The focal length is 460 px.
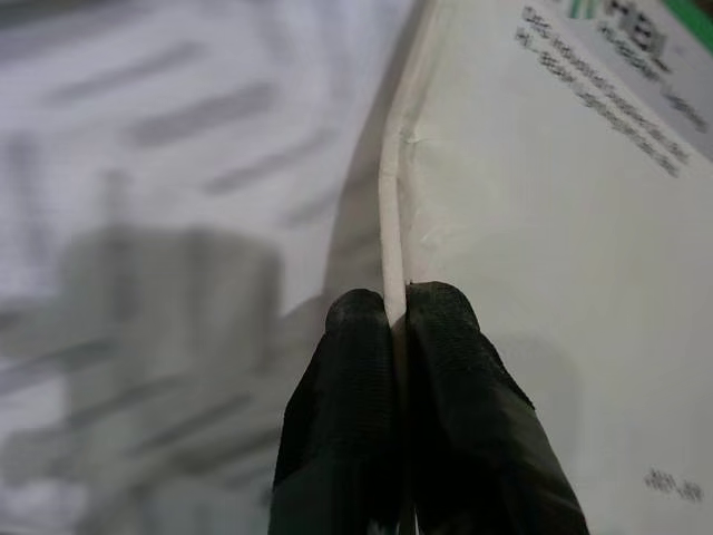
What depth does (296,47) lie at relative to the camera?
11.4cm

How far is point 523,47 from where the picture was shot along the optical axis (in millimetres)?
114

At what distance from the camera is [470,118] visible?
0.114 m

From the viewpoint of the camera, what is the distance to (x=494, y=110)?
0.115 metres

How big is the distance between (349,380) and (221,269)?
6.1 cm

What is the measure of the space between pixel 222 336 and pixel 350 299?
4.4cm

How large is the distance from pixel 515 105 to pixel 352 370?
8.5 cm

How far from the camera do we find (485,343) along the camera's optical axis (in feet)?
0.237

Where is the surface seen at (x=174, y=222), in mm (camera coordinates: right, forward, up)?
(-45, 109, 11)

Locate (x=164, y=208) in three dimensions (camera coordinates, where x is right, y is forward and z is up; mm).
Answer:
(-47, 108, 14)

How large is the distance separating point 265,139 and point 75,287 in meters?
0.057

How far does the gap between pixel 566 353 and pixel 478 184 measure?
0.163ft

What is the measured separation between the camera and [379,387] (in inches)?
2.47

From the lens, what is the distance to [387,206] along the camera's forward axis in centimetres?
9.7

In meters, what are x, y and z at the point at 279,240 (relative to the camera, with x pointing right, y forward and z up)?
(-0.021, 0.116, 0.007)

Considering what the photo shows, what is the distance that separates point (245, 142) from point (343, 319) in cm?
5.9

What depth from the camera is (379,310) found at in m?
0.082

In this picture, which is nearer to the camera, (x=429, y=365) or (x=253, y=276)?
(x=429, y=365)

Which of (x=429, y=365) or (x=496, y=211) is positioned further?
(x=496, y=211)

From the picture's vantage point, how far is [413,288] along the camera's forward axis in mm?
90

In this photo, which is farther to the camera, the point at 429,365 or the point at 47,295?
the point at 47,295
